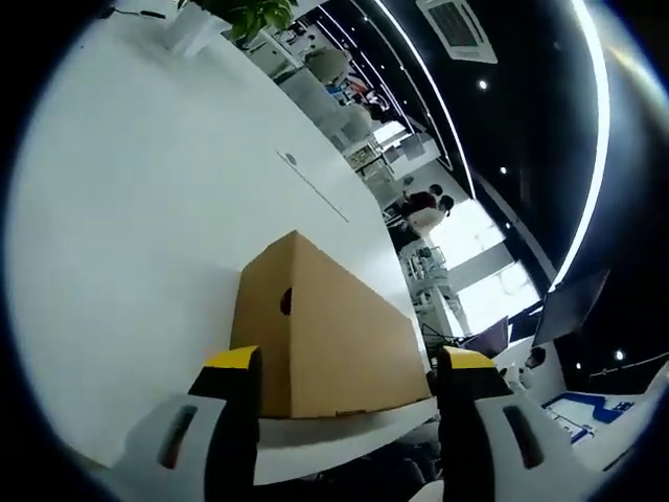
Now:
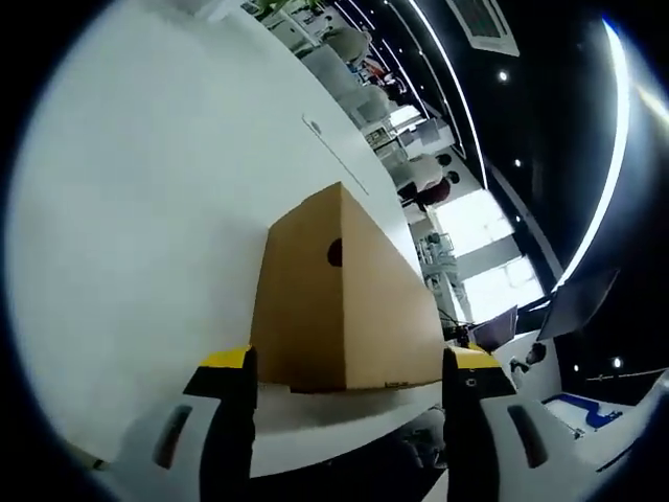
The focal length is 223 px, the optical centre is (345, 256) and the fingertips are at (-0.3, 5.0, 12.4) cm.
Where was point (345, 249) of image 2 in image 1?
[295, 298]
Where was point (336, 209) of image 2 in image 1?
[289, 259]
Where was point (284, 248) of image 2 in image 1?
[250, 295]
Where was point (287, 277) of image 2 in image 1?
[252, 321]
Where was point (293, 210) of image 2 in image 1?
[258, 257]
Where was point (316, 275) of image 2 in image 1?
[270, 321]
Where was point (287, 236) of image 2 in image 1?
[253, 282]
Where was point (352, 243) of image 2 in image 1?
[304, 290]
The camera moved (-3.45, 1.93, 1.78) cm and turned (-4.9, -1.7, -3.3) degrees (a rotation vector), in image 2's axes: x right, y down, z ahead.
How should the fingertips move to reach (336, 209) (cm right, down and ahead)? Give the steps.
Match in image 1: (289, 259)
Lens distortion: small
Without the rotation = (289, 259) rotated by (4.9, 1.7, 3.3) degrees = (296, 237)
Disparity in x = 296 - 336 = -40 px
Pixels from centre = 296 - 345 = -49 px
Depth = (focal length * move right - pixels from centre * move ahead) / disparity = (223 * (-3.45) - (-49) * 1.78) / (-40) = (-769.35 - (-87.22)) / (-40) = -682.13 / (-40) = 17.1 cm
Right of the camera = (x - centre x) * depth / focal length = (336 - 345) * 17.1 / 223 = -0.7 cm
Down from the camera = (y - centre y) * depth / focal length = (209 - 256) * 17.1 / 223 = -3.6 cm
From the fingertips = (right, down, depth) - fingertips = (-0.7, -3.6, 17.1) - (-0.3, 5.0, 12.4) = (-0.4, -8.6, 4.7) cm
Between the fingers? no
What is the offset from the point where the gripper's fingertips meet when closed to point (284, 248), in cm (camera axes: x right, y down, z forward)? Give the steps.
Match in image 1: (250, 295)
Lens distortion: too large to triangulate
Estimated depth: about 18.5 cm
Right of the camera = (x - centre x) * depth / focal length = (284 - 345) * 18.5 / 223 = -5.1 cm
Down from the camera = (y - centre y) * depth / focal length = (248 - 256) * 18.5 / 223 = -0.7 cm
From the fingertips = (right, down, depth) - fingertips = (-5.1, -0.7, 18.5) - (-0.3, 5.0, 12.4) = (-4.8, -5.7, 6.1) cm
Between the fingers? no
